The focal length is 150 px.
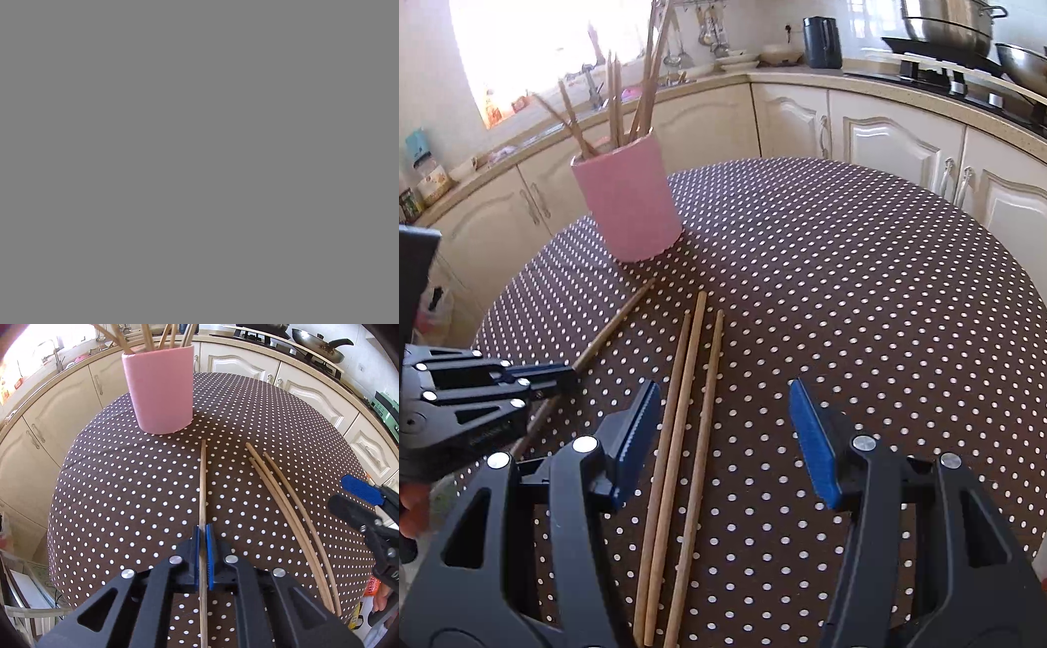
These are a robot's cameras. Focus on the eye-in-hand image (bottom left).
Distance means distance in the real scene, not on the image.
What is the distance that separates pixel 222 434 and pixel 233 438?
14 millimetres

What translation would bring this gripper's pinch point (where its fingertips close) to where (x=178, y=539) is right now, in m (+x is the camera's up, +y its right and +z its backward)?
(-0.003, -0.017, 0.016)

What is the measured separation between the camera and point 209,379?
0.265m

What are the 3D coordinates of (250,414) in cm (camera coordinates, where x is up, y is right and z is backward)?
(11.6, 7.5, -20.4)

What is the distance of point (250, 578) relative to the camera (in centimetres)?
6.3

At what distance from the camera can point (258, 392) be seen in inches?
9.93

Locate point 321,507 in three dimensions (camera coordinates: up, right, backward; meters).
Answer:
(-0.019, 0.136, -0.133)

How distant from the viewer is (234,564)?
0.073 m

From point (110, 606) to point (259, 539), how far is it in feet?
0.378

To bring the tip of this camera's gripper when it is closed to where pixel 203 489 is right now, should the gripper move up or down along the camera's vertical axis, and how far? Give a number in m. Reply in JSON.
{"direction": "up", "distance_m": 0.036}

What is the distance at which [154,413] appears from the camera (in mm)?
140

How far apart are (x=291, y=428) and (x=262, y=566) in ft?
0.699

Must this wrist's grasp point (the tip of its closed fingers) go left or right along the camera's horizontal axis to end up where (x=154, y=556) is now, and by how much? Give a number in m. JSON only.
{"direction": "left", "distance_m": 0.036}

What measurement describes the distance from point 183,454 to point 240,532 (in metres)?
0.094

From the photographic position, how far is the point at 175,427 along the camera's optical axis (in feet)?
0.548

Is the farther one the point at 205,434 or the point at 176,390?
the point at 205,434

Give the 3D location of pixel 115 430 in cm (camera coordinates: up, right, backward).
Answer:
(8.1, -11.6, -17.4)

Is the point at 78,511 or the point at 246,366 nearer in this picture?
the point at 78,511

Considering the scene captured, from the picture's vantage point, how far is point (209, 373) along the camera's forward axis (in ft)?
0.959

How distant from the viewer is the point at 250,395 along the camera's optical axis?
0.240m

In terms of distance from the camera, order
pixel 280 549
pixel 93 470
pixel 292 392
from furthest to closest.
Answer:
1. pixel 292 392
2. pixel 93 470
3. pixel 280 549

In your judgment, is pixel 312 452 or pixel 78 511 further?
pixel 312 452

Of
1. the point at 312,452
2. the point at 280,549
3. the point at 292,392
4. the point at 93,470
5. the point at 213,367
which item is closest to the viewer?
the point at 280,549

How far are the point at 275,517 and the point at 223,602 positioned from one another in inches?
3.37

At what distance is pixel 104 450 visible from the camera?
0.510 ft

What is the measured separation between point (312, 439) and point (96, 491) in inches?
12.07

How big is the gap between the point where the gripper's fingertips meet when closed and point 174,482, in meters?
0.050
